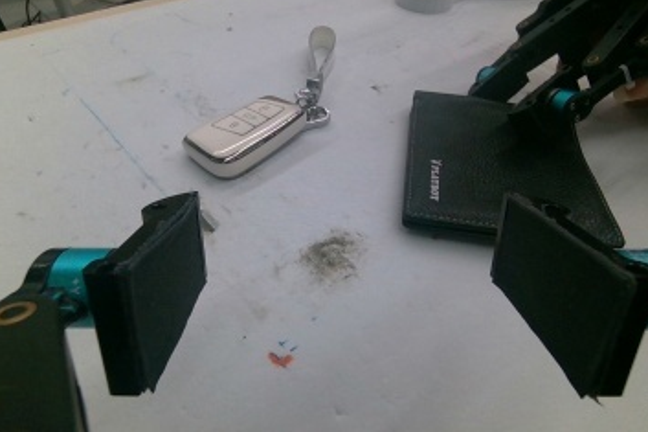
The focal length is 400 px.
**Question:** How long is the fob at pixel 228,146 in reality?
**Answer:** I'd say 2.8 in.

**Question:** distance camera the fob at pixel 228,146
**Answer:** Approximately 8.4 in.

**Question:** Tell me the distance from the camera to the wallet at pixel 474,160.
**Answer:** Around 8.5 in.

